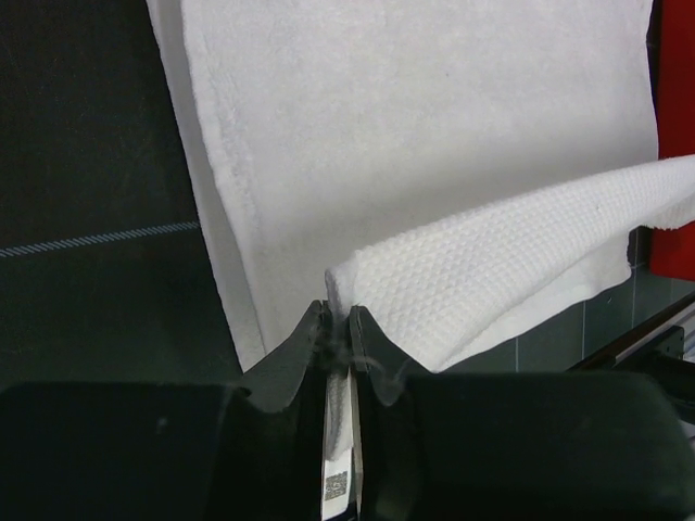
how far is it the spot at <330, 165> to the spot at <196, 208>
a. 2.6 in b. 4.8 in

a. 2.6 in

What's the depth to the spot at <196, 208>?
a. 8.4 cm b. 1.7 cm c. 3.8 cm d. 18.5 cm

d. 18.5 cm

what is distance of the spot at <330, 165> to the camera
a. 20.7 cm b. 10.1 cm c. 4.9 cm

a. 20.7 cm

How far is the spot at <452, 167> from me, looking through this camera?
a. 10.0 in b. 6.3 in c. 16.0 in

a. 10.0 in

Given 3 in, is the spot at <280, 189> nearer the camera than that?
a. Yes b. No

b. No

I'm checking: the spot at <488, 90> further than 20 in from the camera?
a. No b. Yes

a. No

